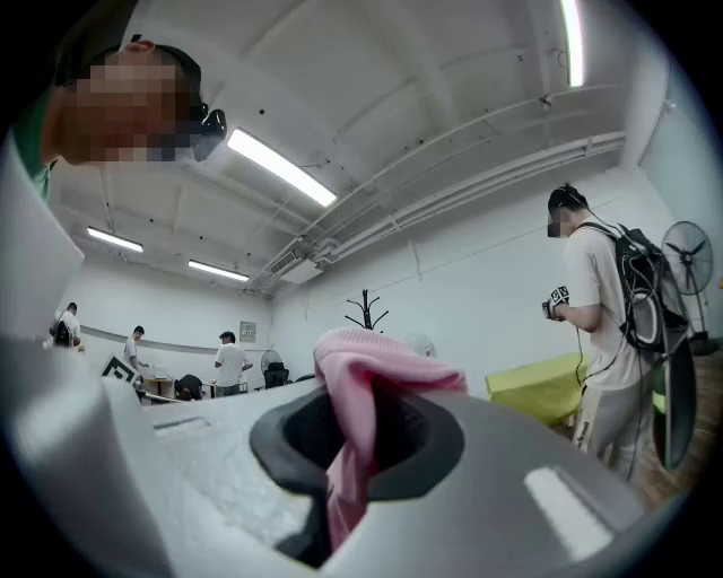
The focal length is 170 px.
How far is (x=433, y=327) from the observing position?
2122mm

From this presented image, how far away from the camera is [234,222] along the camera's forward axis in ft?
8.656

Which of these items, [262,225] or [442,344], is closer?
[442,344]

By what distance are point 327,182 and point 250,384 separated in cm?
510.0

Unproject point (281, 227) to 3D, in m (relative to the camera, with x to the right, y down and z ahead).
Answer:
(-1.416, -1.070, 2.806)

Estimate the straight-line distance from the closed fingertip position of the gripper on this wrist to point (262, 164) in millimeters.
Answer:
1933

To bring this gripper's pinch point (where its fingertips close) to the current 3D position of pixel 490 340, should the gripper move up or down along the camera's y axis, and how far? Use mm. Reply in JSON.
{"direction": "down", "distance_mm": 566}

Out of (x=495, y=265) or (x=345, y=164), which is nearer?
(x=495, y=265)

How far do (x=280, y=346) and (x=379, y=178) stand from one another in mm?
4630

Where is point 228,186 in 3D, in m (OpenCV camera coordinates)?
(-2.028, -1.542, 2.002)

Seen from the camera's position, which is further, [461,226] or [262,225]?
[262,225]

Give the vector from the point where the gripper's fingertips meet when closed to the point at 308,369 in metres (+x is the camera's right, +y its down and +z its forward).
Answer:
(-1.131, 1.760, 3.331)

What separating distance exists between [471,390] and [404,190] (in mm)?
3105

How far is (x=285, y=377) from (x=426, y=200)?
13.230ft

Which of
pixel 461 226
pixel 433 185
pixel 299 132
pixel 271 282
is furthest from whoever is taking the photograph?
pixel 271 282

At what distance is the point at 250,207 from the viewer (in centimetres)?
230.0

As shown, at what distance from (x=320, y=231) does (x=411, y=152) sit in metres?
2.204

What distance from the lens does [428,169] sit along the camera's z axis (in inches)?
79.29

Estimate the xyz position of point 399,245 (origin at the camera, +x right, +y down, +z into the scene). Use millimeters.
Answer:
(635, -689, 2737)

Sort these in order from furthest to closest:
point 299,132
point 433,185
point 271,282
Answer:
1. point 271,282
2. point 433,185
3. point 299,132

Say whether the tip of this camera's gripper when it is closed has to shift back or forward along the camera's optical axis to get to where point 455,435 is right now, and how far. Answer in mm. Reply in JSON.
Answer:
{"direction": "back", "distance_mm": 52}

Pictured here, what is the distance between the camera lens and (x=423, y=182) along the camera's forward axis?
2485 mm

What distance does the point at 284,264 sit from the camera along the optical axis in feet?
10.501

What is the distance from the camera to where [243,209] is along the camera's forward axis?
229.8 cm

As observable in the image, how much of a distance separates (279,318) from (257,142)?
4.472 m

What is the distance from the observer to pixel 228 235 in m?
2.862

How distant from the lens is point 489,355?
1618 millimetres
